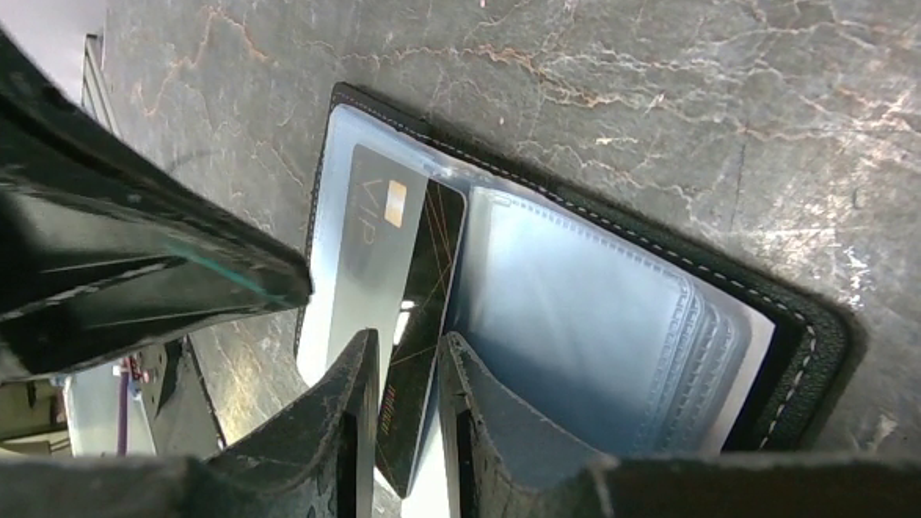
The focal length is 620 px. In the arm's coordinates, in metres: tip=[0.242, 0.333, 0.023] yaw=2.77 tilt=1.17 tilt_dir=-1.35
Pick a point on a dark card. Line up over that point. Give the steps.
Dark card: pixel (421, 306)
Going straight down, the gripper lands at: (427, 342)
Error right in the picture ≈ -0.002 m
Error up in the picture ≈ 0.009 m
Picture right, in the arm's axes = (cos(yaw), sin(yaw)) = (cos(2.77), sin(2.77)) = (-0.932, 0.363)
Picture up, in the arm's axes = (-sin(yaw), cos(yaw)) = (-0.363, -0.932)
Move = error right × picture right + error up × picture up = -0.002 × (-0.932, 0.363) + 0.009 × (-0.363, -0.932) = (-0.001, -0.009) m
Goal = tip + move = (0.242, 0.333) + (-0.001, -0.009) = (0.241, 0.324) m
Length of the move = √((-0.001)² + (-0.009)²) = 0.009 m
Lined up before moving (within 0.02 m)? 0.009 < 0.02, so yes
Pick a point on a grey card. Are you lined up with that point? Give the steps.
Grey card: pixel (371, 217)
Going straight down, the gripper lands at: (427, 342)
Error right in the picture ≈ -0.023 m
Error up in the picture ≈ 0.033 m
Picture right, in the arm's axes = (cos(yaw), sin(yaw)) = (cos(2.77), sin(2.77)) = (-0.932, 0.363)
Picture up, in the arm's axes = (-sin(yaw), cos(yaw)) = (-0.363, -0.932)
Move = error right × picture right + error up × picture up = -0.023 × (-0.932, 0.363) + 0.033 × (-0.363, -0.932) = (0.009, -0.039) m
Goal = tip + move = (0.242, 0.333) + (0.009, -0.039) = (0.251, 0.294) m
Length of the move = √(0.009² + (-0.039)²) = 0.040 m
Lined up (within 0.02 m)? 0.040 ≥ 0.02, so no
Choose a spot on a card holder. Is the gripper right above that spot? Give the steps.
Card holder: pixel (813, 353)
Going straight down, the gripper lands at: (427, 342)
Error right in the picture ≈ 0.085 m
Error up in the picture ≈ 0.006 m
Picture right, in the arm's axes = (cos(yaw), sin(yaw)) = (cos(2.77), sin(2.77)) = (-0.932, 0.363)
Picture up, in the arm's axes = (-sin(yaw), cos(yaw)) = (-0.363, -0.932)
Move = error right × picture right + error up × picture up = 0.085 × (-0.932, 0.363) + 0.006 × (-0.363, -0.932) = (-0.081, 0.025) m
Goal = tip + move = (0.242, 0.333) + (-0.081, 0.025) = (0.161, 0.358) m
Length of the move = √((-0.081)² + 0.025²) = 0.085 m
Lined up (within 0.02 m)? 0.085 ≥ 0.02, so no
